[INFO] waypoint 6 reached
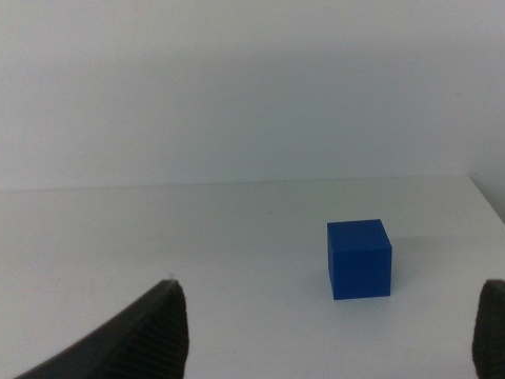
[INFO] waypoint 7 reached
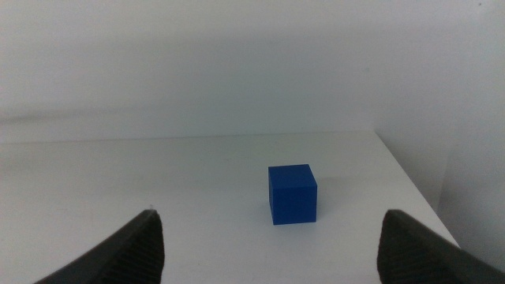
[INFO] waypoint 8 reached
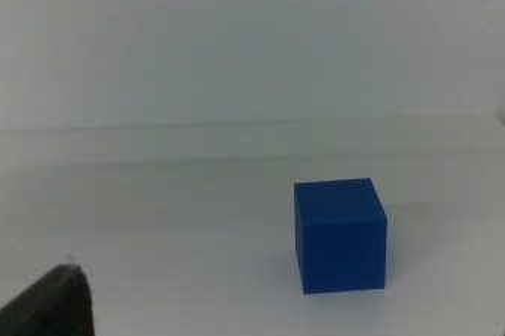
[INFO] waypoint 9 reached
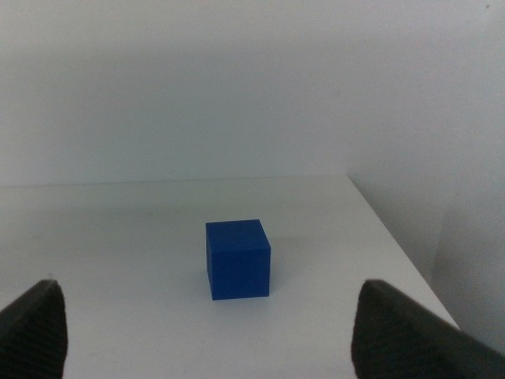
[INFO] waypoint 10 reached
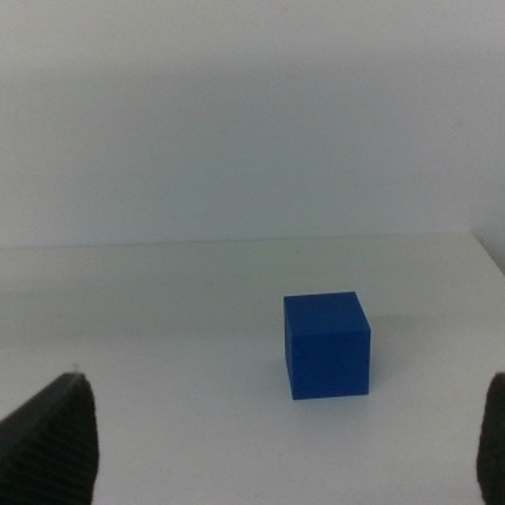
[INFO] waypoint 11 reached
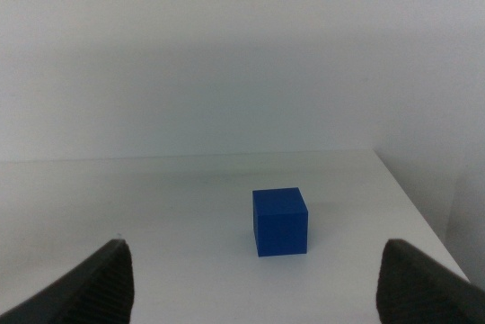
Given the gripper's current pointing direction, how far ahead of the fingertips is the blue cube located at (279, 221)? roughly 250 mm
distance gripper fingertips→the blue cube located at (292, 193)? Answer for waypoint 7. roughly 279 mm
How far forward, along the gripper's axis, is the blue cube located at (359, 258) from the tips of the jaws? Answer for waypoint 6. roughly 249 mm
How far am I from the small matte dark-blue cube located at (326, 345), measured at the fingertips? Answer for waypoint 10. roughly 280 mm
